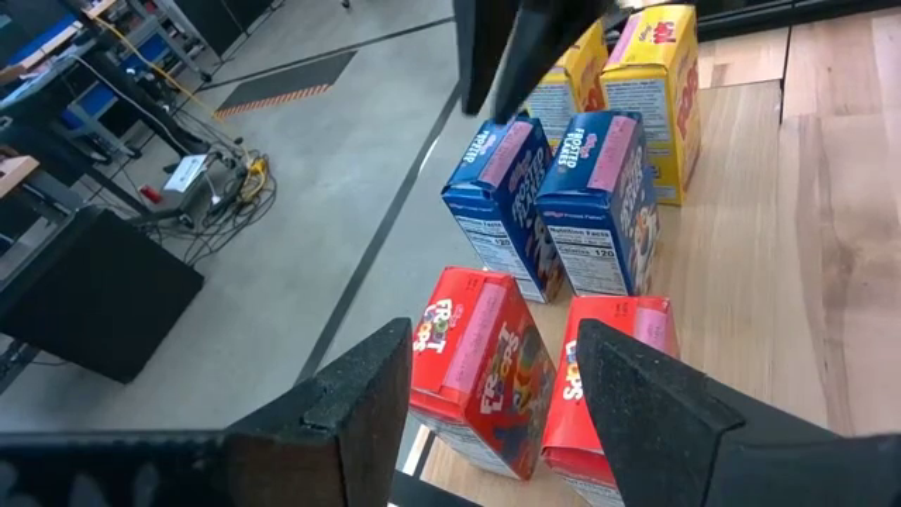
The blue cereal box located at (596, 195) closer than 3.6 inches to the fingertips? -> No
In which direction and by how much should the end effector translate sideways to align with the red box located at (639, 316) in inches? -> Right 2.5 inches
Quick one: lateral offset from the jaws to the yellow box located at (568, 93) in inches? -> Right 2.6 inches
